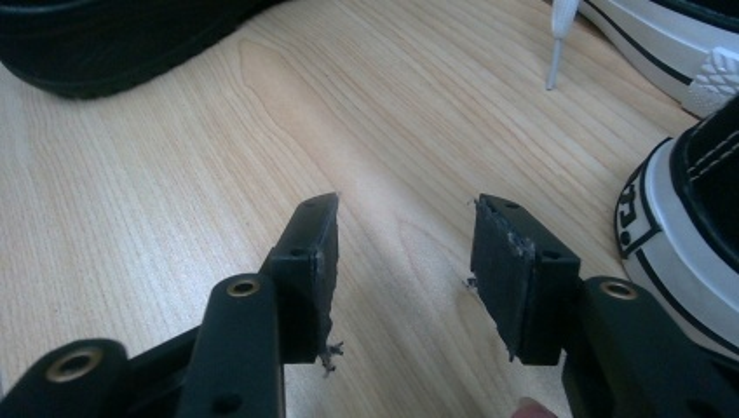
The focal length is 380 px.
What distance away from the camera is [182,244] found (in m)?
0.131

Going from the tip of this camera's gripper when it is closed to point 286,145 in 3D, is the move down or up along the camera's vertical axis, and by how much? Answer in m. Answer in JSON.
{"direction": "up", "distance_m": 0.031}

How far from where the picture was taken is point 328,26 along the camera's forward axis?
185 mm

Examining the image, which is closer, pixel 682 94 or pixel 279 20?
pixel 682 94

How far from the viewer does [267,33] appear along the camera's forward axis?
0.187m

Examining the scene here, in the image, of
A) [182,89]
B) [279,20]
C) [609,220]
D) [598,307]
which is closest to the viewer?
[598,307]

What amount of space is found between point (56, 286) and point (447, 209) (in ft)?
0.441

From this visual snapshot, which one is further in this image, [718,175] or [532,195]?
[532,195]

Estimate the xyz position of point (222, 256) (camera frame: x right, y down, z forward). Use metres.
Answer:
(-0.049, 0.016, 0.127)

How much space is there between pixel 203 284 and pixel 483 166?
0.104 meters

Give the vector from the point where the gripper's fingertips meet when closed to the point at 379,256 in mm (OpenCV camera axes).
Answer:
(-6, 9, 10)

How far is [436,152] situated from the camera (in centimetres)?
14.1

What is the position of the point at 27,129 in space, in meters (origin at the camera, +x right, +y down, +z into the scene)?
(-0.151, -0.035, 0.167)

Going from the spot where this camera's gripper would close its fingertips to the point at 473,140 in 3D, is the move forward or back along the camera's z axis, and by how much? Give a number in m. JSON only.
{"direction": "forward", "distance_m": 0.030}

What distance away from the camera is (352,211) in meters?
0.132

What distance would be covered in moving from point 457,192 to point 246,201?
0.248 feet

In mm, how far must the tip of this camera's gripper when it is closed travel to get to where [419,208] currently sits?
21

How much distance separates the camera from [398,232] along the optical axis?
12.6cm

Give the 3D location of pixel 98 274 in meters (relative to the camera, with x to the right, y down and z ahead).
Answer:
(-0.092, 0.022, 0.128)

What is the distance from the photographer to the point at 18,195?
0.148m

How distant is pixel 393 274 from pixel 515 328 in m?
0.049

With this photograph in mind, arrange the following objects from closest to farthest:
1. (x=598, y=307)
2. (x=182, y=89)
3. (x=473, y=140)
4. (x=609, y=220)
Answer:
(x=598, y=307), (x=609, y=220), (x=473, y=140), (x=182, y=89)

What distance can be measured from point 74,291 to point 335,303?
0.089 m

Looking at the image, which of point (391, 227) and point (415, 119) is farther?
point (415, 119)

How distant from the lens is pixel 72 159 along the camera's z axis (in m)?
0.155

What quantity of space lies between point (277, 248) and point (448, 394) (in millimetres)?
64

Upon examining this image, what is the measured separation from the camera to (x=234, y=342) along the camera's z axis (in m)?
0.054
